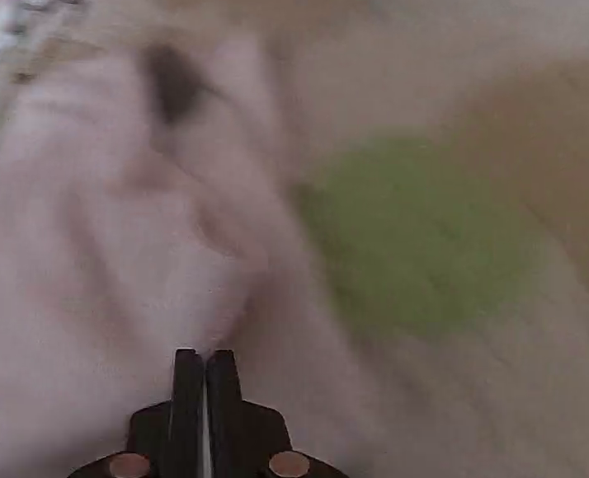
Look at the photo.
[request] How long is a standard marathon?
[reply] A standard marathon is about 42.2 kilometres long.
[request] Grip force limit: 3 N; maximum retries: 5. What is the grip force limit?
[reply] The grip force limit is 3 N.
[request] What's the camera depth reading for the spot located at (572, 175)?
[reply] Around 164 mm.
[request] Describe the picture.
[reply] A dark two-fingered gripper is over a crumpled pale pink cloth, beside a rounded green patch on a beige and brown surface.
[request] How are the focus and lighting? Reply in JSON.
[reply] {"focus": "blurry", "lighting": "dim"}
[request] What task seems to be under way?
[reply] Picking up or handling cloth
